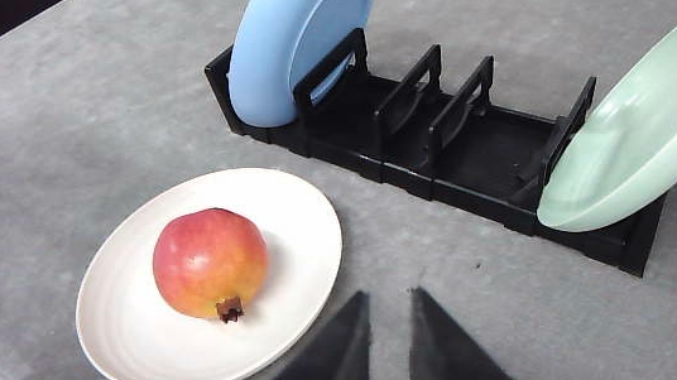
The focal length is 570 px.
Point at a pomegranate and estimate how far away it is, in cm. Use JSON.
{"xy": [210, 261], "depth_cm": 38.5}
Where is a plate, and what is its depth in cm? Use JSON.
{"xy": [296, 237], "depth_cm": 46.8}
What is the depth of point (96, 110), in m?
0.653
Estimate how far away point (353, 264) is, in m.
0.452
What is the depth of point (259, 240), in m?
0.420
